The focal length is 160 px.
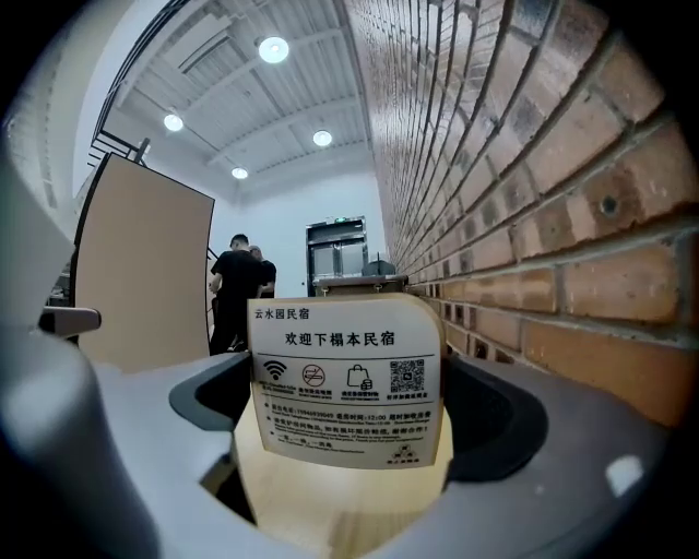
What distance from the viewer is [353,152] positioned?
15.477ft

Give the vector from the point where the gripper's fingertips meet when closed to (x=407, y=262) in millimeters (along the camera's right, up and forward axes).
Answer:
(417, 141, 966)

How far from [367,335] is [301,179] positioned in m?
6.144

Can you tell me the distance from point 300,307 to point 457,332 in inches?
16.59

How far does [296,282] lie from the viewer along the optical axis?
494.3 centimetres

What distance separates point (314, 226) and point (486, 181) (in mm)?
5093

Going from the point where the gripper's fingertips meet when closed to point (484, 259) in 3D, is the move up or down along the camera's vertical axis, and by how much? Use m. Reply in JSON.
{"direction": "up", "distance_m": 0.081}

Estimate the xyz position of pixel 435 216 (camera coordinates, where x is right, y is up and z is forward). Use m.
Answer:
(0.272, 0.182, 0.458)

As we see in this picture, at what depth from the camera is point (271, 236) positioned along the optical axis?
5.183 metres

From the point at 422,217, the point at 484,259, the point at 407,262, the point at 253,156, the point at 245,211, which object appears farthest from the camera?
the point at 245,211

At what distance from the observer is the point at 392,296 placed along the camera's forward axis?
8.1 centimetres

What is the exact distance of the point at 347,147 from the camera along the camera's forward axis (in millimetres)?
4752

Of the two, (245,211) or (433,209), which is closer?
(433,209)

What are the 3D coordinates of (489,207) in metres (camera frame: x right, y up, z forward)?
(0.223, 0.106, 0.200)

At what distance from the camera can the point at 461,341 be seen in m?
0.330

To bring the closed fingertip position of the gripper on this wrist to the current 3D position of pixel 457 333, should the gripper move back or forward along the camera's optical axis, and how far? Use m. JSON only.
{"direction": "forward", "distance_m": 0.250}

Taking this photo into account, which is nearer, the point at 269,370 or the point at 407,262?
the point at 269,370

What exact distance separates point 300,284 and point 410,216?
4.485 m

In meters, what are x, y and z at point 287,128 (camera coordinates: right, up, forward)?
(-1.750, 4.341, 3.723)

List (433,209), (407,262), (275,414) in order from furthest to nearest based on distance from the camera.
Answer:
(407,262)
(433,209)
(275,414)

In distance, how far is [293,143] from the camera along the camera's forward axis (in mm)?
4350

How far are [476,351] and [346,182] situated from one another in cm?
542.7

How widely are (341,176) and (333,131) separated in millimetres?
1461

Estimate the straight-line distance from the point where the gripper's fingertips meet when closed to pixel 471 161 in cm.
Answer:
35.7

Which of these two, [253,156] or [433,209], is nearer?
[433,209]

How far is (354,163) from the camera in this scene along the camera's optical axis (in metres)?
4.706

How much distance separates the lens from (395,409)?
0.236 feet
